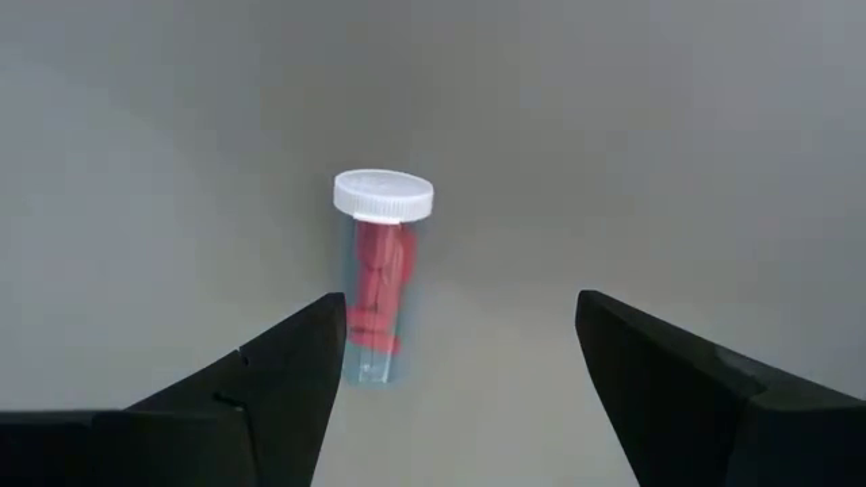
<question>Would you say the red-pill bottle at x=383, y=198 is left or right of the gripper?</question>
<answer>My answer: left.</answer>
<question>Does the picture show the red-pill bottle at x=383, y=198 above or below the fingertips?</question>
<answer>In the picture, the red-pill bottle at x=383, y=198 is above the fingertips.</answer>
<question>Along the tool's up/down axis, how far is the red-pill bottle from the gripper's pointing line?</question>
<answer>That's 2.7 centimetres up, gripper frame.</answer>
